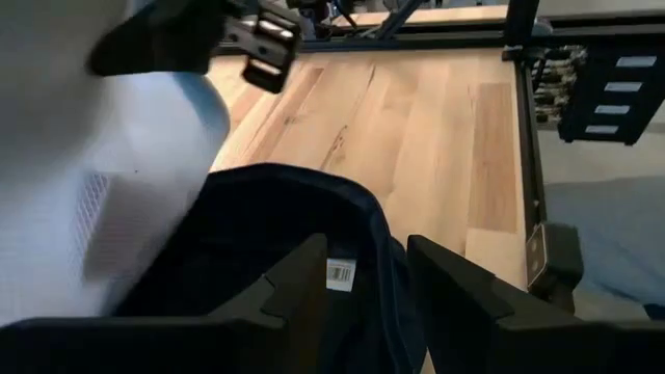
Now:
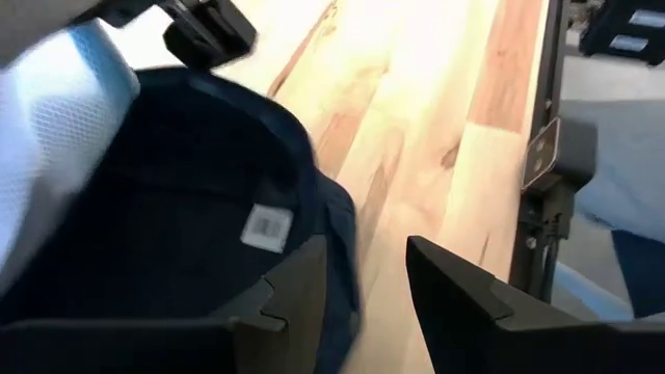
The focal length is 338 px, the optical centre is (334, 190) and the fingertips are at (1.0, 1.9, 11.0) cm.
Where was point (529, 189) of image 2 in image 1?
[533, 287]
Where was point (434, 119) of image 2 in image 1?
[439, 229]
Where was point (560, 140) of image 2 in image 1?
[547, 247]
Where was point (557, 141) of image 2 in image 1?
[545, 248]
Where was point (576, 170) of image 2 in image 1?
[567, 271]
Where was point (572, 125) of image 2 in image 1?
[555, 230]
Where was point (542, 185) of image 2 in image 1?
[543, 283]
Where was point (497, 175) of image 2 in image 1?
[503, 275]
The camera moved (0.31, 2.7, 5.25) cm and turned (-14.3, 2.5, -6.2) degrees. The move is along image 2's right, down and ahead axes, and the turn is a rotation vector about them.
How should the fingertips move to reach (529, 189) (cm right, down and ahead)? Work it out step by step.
Same point in image 1: (533, 287)
Lens distortion: small
With the camera's turn undone = (533, 287) rotated by (14.3, -2.5, 6.2) degrees = (499, 218)
Parallax in x = 499 − 529 = -30 px
Pixels from centre = 499 − 334 = 165 px
Depth = (focal length × move right − pixels from centre × move ahead) / parallax = (338 × 0.31 − 165 × 5.25) / (-30) = (104.78 − 866.25) / (-30) = -761.47 / (-30) = 25.4 cm
Right of the camera = (x − centre x) × depth / focal length = (529 − 334) × 25.4 / 338 = 14.7 cm
Down from the camera = (y − centre y) × depth / focal length = (189 − 190) × 25.4 / 338 = -0.1 cm
Offset = (right, down, depth) − fingertips = (14.7, -0.1, 25.4) − (1.0, 1.9, 11.0) = (13.7, -2.0, 14.4) cm
Is that point where the fingertips would close? no
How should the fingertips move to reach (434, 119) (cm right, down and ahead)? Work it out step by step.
Same point in image 1: (439, 229)
Lens distortion: small
With the camera's turn undone = (439, 229) rotated by (14.3, -2.5, 6.2) degrees = (423, 155)
Parallax in y = 155 − 119 = 36 px
Pixels from centre = 155 − 190 = -35 px
Depth = (focal length × move down − pixels from centre × move ahead) / parallax = (338 × 2.7 − (-35) × 5.25) / 36 = (912.6 − (-183.75)) / 36 = 1096.35 / 36 = 30.5 cm
Right of the camera = (x − centre x) × depth / focal length = (434 − 334) × 30.5 / 338 = 9.0 cm
Down from the camera = (y − centre y) × depth / focal length = (119 − 190) × 30.5 / 338 = -6.4 cm
Offset = (right, down, depth) − fingertips = (9.0, -6.4, 30.5) − (1.0, 1.9, 11.0) = (8.0, -8.3, 19.5) cm
Is that point where the fingertips would close? no
